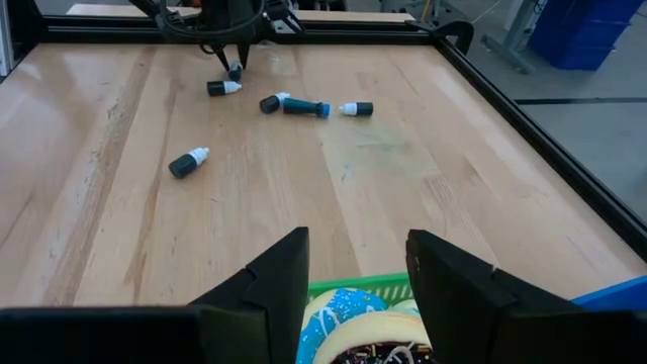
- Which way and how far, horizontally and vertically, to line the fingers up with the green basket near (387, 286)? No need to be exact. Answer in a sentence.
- 3 centimeters to the right and 10 centimeters down should do it.
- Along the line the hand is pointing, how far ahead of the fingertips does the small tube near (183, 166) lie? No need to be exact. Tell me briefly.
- Close to 24 centimeters.
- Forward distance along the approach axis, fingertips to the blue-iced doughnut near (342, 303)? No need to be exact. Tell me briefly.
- 7 centimeters in the pointing direction.
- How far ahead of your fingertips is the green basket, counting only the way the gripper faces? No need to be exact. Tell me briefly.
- 10 centimeters along the approach axis.
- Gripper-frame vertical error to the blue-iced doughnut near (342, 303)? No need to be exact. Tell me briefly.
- 9 centimeters down.
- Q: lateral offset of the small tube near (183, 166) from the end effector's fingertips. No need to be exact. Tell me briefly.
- Best guess: 16 centimeters to the left.
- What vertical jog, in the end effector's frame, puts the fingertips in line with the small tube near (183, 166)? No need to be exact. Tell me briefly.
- Shift 5 centimeters down.
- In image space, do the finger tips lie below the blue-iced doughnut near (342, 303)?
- No.
